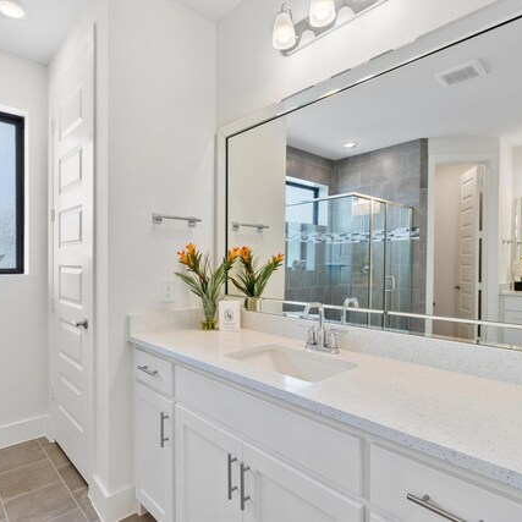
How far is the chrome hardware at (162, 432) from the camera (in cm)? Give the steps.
Edges: (164, 412), (163, 447)
True span ≈ 15.1 cm
Span in pixels = √((164 - 163)² + (447 - 412)²) = 35 px
Focal length ≈ 370 px
Distance = focal length × true span / span in pixels = 370 × 15.1 / 35 = 159.6 cm
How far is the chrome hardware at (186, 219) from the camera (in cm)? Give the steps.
Edges: (151, 217), (200, 222)
True span ≈ 26.4 cm
Span in pixels = √((200 - 151)² + (222 - 217)²) = 49 px
Distance = focal length × true span / span in pixels = 370 × 26.4 / 49 = 199.3 cm
